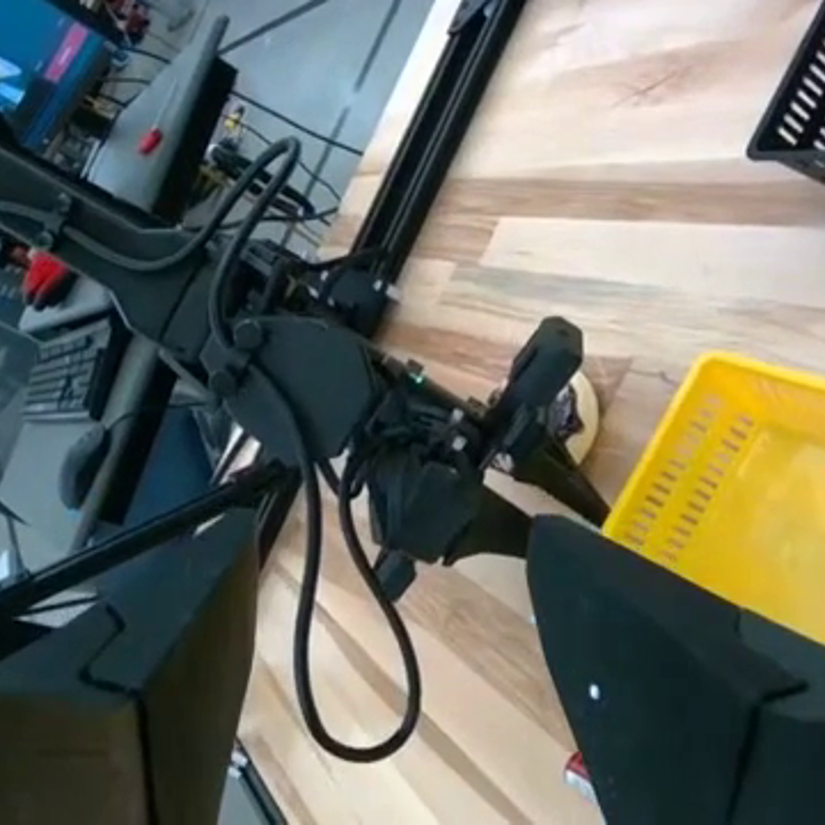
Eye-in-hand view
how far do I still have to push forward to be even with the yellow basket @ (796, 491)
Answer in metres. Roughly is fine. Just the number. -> 0.22
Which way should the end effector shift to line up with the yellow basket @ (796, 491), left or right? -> right
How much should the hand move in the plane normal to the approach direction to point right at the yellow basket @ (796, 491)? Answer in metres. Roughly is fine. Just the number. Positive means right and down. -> [0.21, 0.10]
